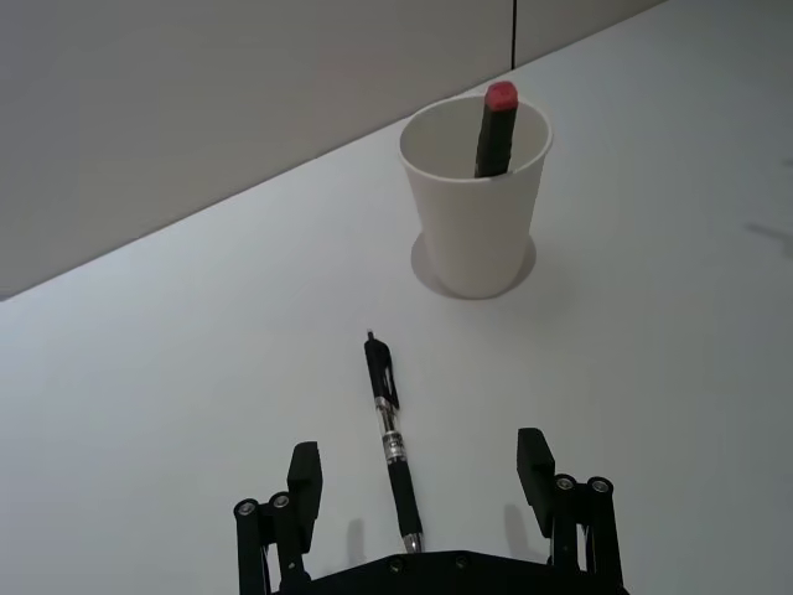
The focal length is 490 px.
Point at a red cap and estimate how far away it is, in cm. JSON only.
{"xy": [501, 96], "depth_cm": 21.1}
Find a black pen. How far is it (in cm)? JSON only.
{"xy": [390, 443], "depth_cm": 27.0}
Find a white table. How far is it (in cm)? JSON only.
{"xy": [148, 409], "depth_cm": 30.8}
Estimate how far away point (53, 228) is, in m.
0.396
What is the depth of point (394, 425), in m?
0.283
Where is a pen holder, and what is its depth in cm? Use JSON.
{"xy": [476, 211], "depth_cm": 26.7}
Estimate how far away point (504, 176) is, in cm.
25.0
